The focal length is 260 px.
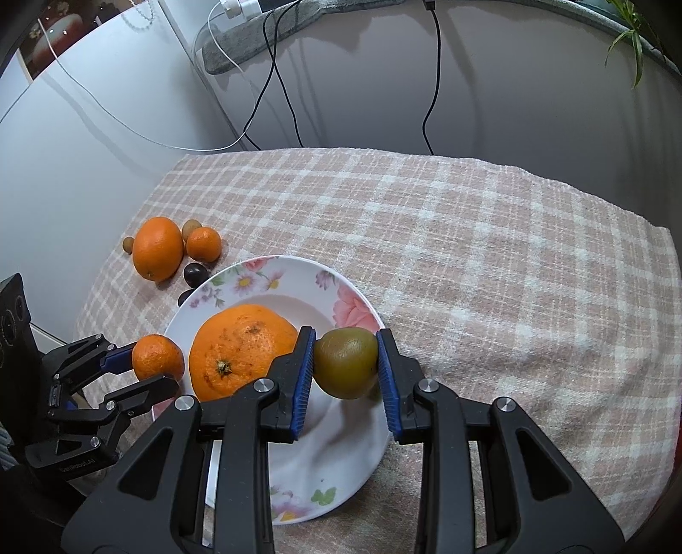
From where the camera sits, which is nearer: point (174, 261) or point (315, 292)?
point (315, 292)

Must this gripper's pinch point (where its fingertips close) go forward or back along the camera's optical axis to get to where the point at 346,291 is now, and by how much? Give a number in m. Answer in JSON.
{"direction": "forward", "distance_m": 0.025}

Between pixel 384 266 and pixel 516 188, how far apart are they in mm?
147

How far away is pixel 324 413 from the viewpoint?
141 millimetres

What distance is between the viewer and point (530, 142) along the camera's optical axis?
0.927 feet

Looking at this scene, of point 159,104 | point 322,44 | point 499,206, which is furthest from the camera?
point 159,104

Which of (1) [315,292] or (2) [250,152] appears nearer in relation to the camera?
(1) [315,292]

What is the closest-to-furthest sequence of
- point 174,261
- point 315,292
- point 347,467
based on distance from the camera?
point 347,467, point 315,292, point 174,261

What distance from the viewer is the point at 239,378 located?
0.110 m

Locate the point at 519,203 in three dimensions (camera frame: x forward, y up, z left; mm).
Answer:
(186, 58, -154)

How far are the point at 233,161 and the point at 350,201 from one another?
222mm

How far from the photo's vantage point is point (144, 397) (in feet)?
0.354

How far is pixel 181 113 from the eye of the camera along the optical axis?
41.0cm

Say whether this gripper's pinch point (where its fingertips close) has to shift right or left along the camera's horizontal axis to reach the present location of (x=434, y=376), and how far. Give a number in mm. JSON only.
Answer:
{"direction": "right", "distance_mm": 54}

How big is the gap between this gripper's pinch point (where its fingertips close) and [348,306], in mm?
29

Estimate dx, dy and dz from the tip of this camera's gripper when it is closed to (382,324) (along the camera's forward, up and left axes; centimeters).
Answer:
(0.7, 0.7, -2.0)

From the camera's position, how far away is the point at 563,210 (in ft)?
0.557

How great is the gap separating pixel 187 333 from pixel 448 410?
0.623 ft

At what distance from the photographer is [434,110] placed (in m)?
0.326

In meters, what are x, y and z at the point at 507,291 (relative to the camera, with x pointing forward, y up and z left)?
(0.156, -0.015, -0.113)

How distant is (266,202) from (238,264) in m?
0.107

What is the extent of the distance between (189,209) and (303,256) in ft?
0.720

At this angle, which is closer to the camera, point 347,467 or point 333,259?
point 347,467

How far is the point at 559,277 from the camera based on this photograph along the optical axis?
0.147 m

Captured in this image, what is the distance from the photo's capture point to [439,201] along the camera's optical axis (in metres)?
0.210

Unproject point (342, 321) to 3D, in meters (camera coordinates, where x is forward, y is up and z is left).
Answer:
(0.155, -0.031, 0.000)

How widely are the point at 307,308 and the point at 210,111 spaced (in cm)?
57.0
